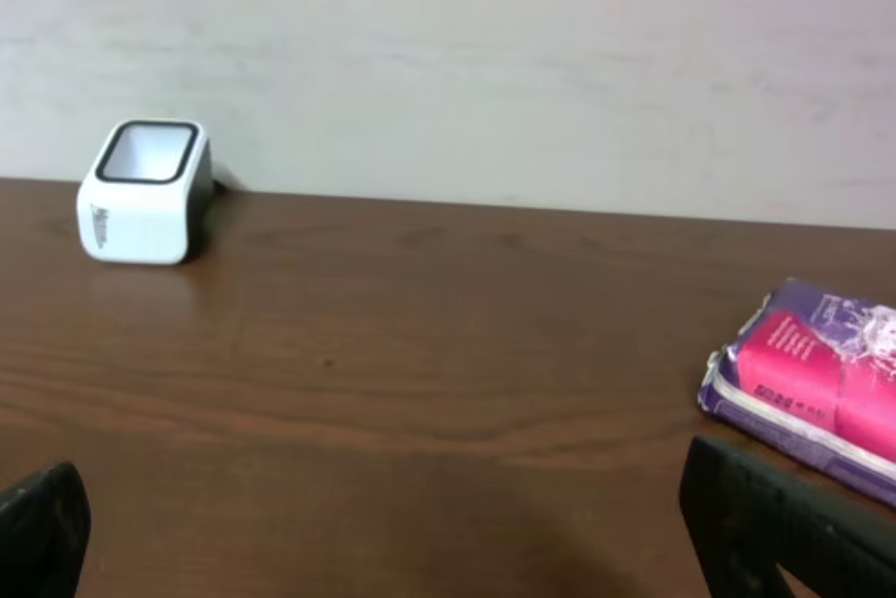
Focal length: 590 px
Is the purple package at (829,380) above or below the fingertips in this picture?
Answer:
above
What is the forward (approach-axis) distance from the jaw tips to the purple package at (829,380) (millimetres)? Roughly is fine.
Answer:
about 189 millimeters
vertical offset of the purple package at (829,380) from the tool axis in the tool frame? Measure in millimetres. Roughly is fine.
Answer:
down by 101 millimeters
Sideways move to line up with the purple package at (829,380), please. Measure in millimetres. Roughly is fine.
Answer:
right by 241 millimeters
